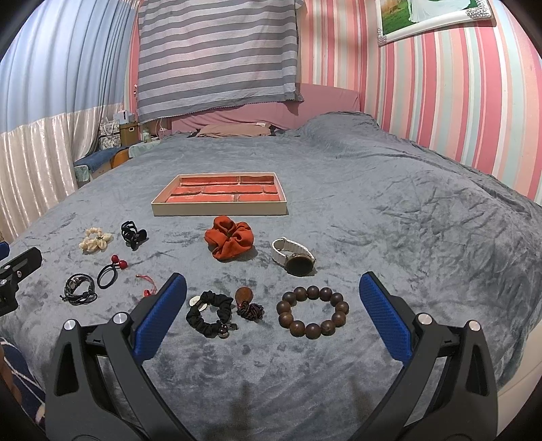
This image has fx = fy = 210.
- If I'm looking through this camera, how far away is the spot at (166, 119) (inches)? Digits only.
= 74.7
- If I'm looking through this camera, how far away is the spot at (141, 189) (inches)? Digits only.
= 25.0
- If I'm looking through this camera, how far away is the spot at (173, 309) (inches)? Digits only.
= 3.5
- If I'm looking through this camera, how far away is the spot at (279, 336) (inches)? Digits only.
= 9.2
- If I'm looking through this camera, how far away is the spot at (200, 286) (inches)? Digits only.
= 11.6
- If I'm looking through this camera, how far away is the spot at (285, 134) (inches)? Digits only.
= 71.5
